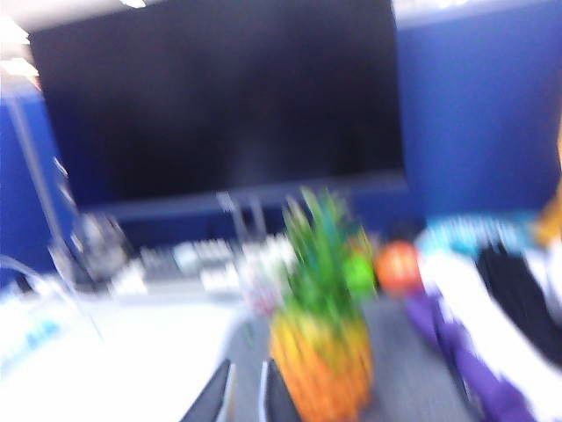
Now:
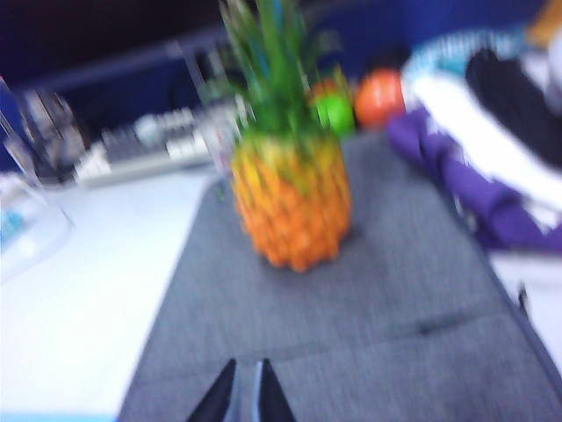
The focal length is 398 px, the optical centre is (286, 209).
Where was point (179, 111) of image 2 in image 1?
[215, 241]
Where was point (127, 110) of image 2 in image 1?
[169, 233]
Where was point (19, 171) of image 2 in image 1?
[57, 275]
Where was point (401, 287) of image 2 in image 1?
out of view
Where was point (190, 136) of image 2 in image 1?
[223, 268]
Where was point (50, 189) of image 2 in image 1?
[84, 297]
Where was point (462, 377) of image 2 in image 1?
out of view
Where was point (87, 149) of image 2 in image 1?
[125, 264]
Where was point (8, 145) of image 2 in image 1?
[53, 248]
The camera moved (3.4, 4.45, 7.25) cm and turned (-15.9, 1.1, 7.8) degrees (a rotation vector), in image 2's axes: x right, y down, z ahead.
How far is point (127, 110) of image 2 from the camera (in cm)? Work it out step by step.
Same point in image 1: (169, 233)
Lens distortion: small
Without the rotation = (169, 233) rotated by (15.9, -1.1, -7.8) degrees = (155, 138)
Parallax in x = 155 − 127 = 28 px
Pixels from centre = 155 − 286 = -131 px
Depth = (focal length × move right − pixels from centre × move ahead) ÷ parallax = (398 × 3.4 − (-131) × 7.25) ÷ 28 = (1353.2 − (-949.75)) ÷ 28 = 2302.95 ÷ 28 = 82.2 cm
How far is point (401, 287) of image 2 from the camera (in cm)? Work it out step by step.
Same point in image 1: out of view, so can't triangulate
Depth by eye ≈ 30.4 cm
